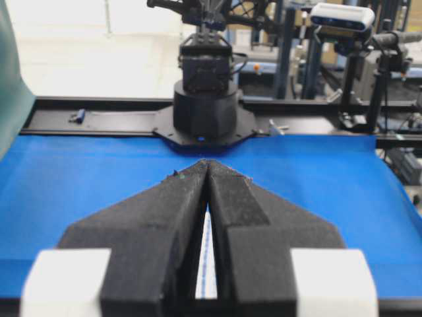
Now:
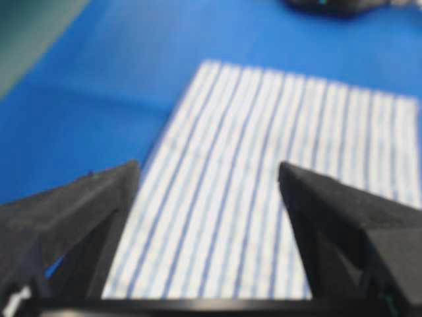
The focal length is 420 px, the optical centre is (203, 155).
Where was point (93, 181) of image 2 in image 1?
on the gripper
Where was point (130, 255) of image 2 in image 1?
out of view
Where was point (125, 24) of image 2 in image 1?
[29, 189]
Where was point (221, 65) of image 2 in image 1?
hidden
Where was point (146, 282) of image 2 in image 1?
out of view
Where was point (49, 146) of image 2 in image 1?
out of view
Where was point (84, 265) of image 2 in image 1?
on the gripper
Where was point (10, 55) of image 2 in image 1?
out of view
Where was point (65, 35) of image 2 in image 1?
out of view
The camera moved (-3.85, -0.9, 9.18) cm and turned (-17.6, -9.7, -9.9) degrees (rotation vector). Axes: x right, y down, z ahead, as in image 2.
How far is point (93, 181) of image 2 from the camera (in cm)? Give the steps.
Same point in image 1: it moves with the camera, so can't triangulate
Depth by eye ≈ 13.2 cm
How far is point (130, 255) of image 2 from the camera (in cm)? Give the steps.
Same point in image 1: out of view, so can't triangulate
Depth by eye ≈ 35.0 cm
